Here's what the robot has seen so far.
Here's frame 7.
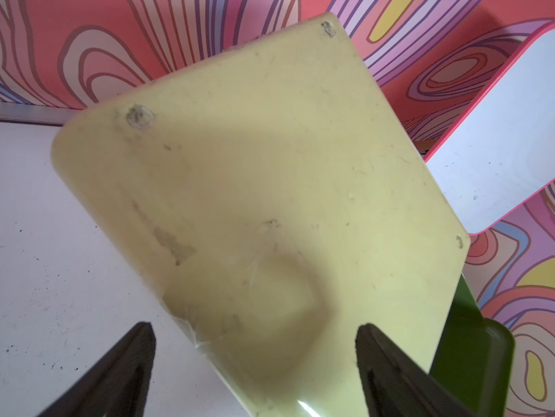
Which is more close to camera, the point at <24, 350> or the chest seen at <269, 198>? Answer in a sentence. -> Of the point at <24, 350> and the chest seen at <269, 198>, the one in front from the camera's view is the chest seen at <269, 198>.
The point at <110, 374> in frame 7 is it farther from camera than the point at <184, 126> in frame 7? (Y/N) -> N.
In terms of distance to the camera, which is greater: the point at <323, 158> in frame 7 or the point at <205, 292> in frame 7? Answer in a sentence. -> Measured from the camera, the farther of the point at <323, 158> in frame 7 and the point at <205, 292> in frame 7 is the point at <323, 158> in frame 7.
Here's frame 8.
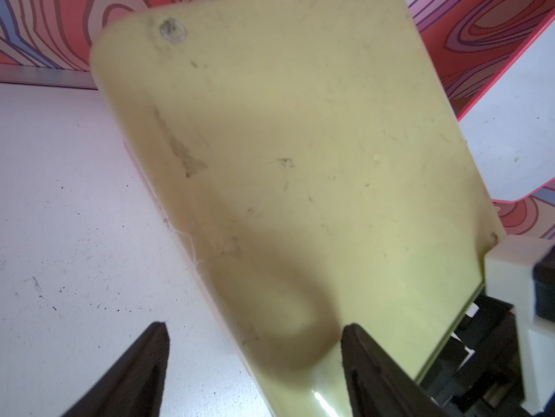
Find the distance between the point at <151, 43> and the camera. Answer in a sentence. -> From where the picture was taken, the point at <151, 43> is about 0.083 metres away.
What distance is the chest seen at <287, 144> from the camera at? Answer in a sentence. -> From the viewpoint of this photo, the chest seen at <287, 144> is 0.102 metres away.
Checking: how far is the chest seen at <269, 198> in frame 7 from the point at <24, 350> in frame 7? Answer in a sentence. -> The estimated distance from the point at <24, 350> in frame 7 to the chest seen at <269, 198> in frame 7 is 0.287 metres.
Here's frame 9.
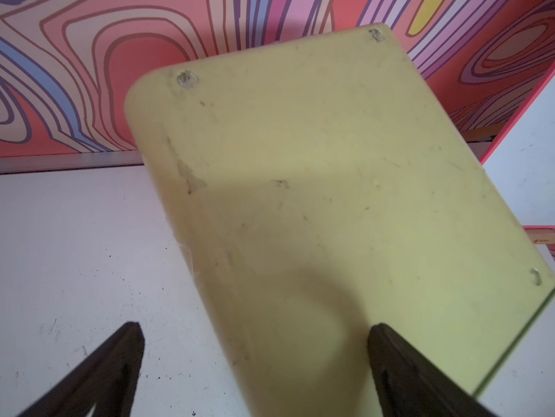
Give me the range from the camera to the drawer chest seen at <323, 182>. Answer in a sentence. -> The camera's distance to the drawer chest seen at <323, 182> comes out to 0.115 metres.
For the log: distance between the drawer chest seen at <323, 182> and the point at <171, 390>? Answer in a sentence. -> A string stretched from the drawer chest seen at <323, 182> to the point at <171, 390> would measure 0.281 metres.
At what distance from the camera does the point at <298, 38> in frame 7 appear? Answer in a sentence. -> The photo places the point at <298, 38> in frame 7 at a depth of 0.138 metres.
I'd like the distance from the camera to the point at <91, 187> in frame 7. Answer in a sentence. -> Seen from the camera, the point at <91, 187> in frame 7 lies at a depth of 0.075 metres.
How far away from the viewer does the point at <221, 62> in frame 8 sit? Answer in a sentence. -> The distance from the camera to the point at <221, 62> in frame 8 is 0.094 metres.
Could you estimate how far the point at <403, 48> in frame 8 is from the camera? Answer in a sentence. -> The point at <403, 48> in frame 8 is at a depth of 0.147 metres.
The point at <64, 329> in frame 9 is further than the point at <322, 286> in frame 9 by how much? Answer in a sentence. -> The additional distance from the camera to the point at <64, 329> in frame 9, beyond the point at <322, 286> in frame 9, is 0.140 metres.
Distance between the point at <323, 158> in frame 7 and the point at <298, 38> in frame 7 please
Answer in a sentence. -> The 3D distance between the point at <323, 158> in frame 7 and the point at <298, 38> in frame 7 comes to 0.070 metres.
